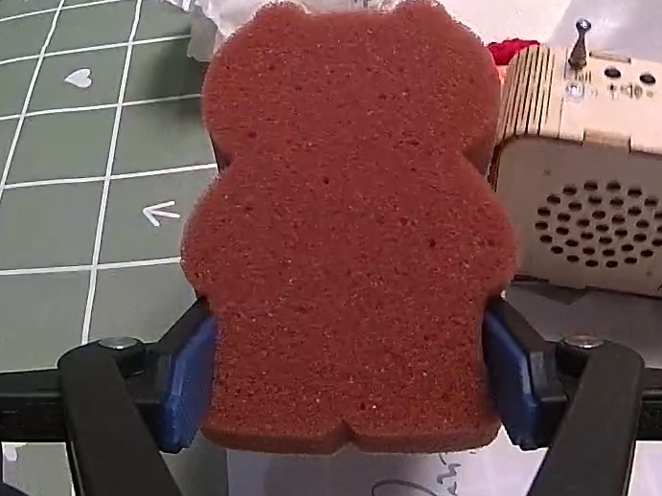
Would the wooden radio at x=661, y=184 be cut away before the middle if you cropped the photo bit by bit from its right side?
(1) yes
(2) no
(1)
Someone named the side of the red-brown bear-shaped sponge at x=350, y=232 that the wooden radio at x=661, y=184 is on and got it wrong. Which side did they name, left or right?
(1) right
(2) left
(2)
